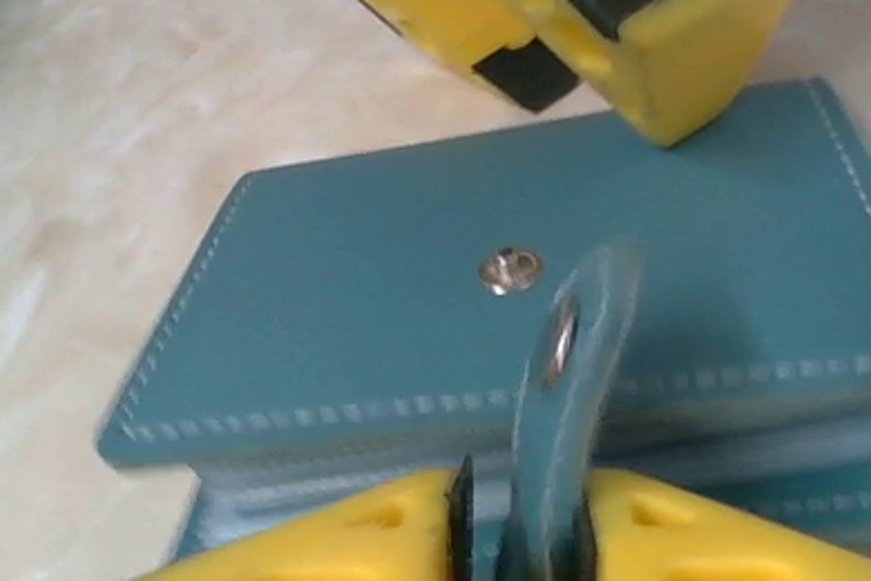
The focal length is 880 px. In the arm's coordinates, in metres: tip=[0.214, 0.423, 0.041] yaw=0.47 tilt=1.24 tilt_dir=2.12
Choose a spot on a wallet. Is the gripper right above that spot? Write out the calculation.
Wallet: at (367, 300)
Going straight down, the gripper lands at: (524, 513)
Gap right in the picture: about -0.023 m
Gap up in the picture: about 0.034 m
Picture right, in the arm's axes = (cos(yaw), sin(yaw)) = (cos(0.47), sin(0.47)) = (0.892, 0.453)
Picture up, in the arm's axes = (-sin(yaw), cos(yaw)) = (-0.453, 0.892)
Move = gap right * picture right + gap up * picture up = -0.023 * (0.892, 0.453) + 0.034 * (-0.453, 0.892) = (-0.036, 0.020) m
Target = tip + move = (0.214, 0.423) + (-0.036, 0.020) = (0.178, 0.443) m
Length of the move = sqrt((-0.036)^2 + 0.020^2) = 0.041 m
Lined up (within 0.02 m)? 0.041 >= 0.02, so no
